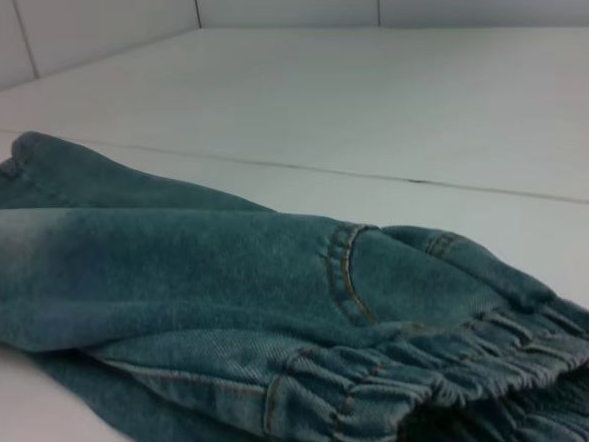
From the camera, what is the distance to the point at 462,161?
0.475 metres

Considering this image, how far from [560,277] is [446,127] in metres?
0.262

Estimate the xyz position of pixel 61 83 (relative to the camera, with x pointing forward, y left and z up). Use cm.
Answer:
(88.8, 33.6, 19.9)

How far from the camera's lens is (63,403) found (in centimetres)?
26.9

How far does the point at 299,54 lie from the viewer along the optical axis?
2.952ft

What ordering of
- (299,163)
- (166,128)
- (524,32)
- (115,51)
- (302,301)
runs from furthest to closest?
(115,51) → (524,32) → (166,128) → (299,163) → (302,301)

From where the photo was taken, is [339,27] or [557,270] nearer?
[557,270]

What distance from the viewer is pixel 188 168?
528 millimetres

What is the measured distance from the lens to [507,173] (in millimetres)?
443

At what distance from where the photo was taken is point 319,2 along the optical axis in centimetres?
102.1

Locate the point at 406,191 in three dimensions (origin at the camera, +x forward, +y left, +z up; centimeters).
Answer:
(43.5, -8.1, 2.1)

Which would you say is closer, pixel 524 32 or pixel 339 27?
pixel 524 32

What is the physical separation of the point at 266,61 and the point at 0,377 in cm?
67.4

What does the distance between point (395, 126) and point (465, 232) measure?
222mm

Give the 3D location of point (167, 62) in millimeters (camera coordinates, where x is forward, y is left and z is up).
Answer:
(949, 197, 246)

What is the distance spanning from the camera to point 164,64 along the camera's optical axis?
93.7 cm

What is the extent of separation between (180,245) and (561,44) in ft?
2.225

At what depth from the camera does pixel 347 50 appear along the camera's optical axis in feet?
2.930

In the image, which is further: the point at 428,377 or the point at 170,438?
the point at 170,438

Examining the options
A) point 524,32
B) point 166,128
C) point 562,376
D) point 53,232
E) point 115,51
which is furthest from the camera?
point 115,51

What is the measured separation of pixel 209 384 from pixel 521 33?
81.2cm

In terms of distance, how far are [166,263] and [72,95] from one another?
1.984 feet

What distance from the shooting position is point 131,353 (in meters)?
0.242
